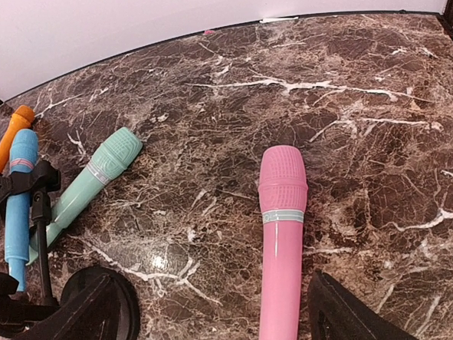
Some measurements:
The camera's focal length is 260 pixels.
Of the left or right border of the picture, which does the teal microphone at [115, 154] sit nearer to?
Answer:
left
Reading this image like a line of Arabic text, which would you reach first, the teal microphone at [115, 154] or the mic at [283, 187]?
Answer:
the mic
